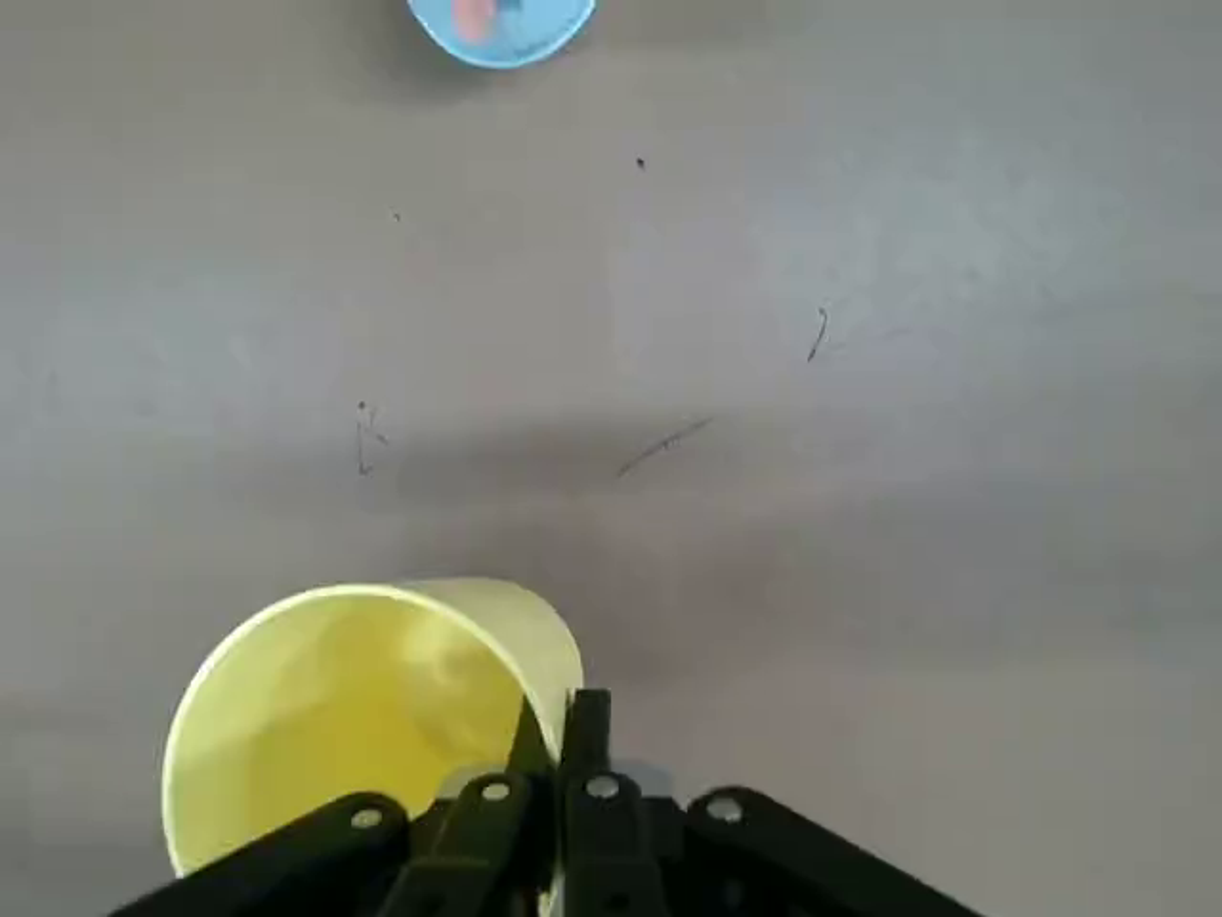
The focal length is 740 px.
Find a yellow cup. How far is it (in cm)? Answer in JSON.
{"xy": [365, 736], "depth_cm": 18.7}
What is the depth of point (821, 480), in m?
0.296
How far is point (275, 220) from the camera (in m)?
0.314
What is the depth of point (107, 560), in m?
0.352
